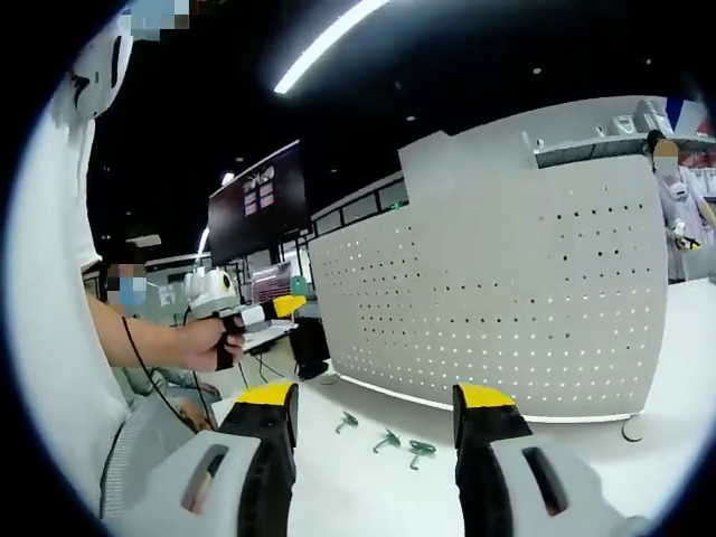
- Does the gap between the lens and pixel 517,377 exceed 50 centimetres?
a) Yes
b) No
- b
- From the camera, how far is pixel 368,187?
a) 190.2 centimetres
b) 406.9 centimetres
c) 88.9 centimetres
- b
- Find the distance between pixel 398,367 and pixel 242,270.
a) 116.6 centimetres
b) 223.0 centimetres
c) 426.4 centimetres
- c
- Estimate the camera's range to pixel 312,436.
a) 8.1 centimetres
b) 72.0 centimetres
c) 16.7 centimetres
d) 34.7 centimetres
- d
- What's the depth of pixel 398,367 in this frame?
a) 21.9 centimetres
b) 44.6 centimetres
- b
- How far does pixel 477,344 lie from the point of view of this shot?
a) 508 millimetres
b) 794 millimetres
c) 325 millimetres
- c
